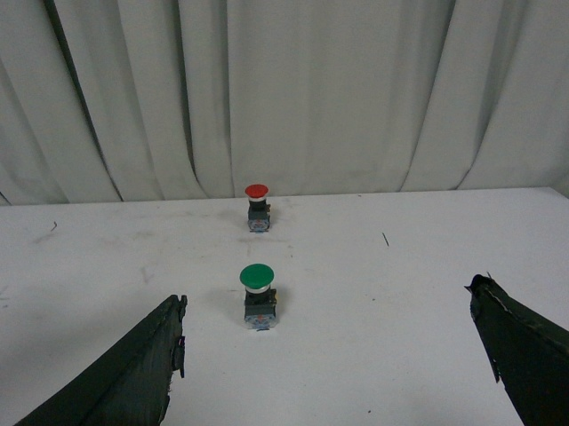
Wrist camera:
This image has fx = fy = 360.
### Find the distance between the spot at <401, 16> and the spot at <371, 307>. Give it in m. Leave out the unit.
0.427

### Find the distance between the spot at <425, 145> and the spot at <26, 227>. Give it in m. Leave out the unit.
0.750

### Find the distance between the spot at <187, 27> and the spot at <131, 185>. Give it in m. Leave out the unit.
0.320

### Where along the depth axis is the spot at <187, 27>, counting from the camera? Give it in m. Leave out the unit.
0.516

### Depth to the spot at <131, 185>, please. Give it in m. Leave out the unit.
0.691

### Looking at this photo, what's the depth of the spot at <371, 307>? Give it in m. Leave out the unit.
0.457

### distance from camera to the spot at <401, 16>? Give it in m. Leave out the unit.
0.524

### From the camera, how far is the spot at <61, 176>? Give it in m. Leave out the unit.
0.672

